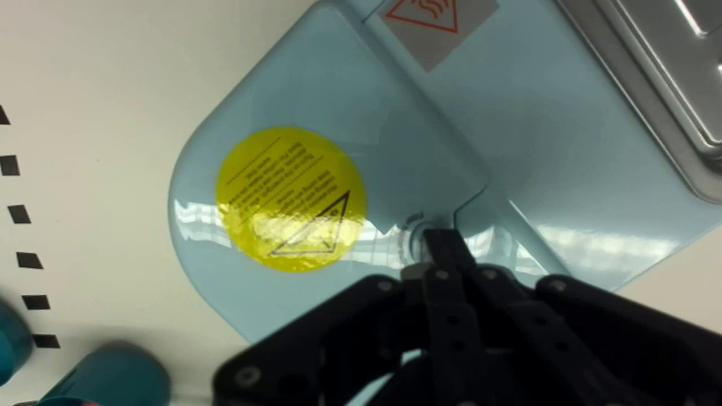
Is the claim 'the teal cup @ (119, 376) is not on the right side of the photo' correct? yes
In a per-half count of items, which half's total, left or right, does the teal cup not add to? right
